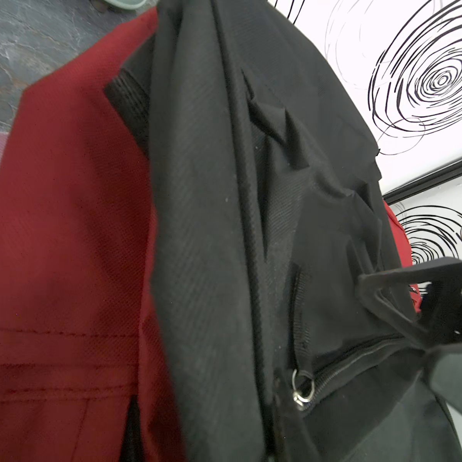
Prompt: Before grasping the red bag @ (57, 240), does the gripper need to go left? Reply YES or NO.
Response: YES

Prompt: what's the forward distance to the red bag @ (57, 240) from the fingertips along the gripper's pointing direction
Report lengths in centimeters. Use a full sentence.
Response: The red bag @ (57, 240) lies ahead of the gripper tips, along the gripper axis, by 3 cm.

